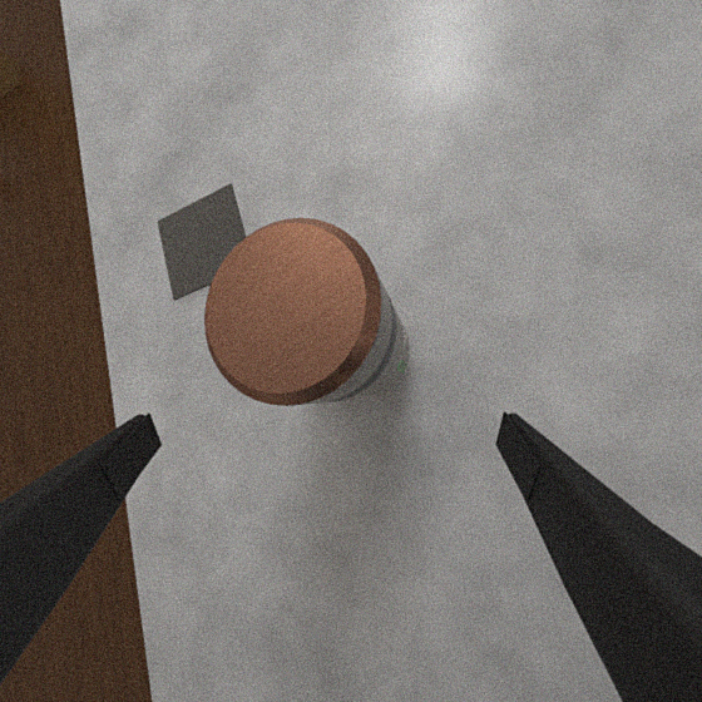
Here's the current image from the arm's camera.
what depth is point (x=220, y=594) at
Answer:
roughly 22.9 centimetres
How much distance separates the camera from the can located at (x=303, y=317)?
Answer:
roughly 10.5 centimetres
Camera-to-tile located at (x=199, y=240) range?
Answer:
roughly 27.0 centimetres
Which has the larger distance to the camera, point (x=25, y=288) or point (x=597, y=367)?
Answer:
point (x=25, y=288)
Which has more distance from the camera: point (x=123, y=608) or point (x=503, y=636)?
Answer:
point (x=123, y=608)
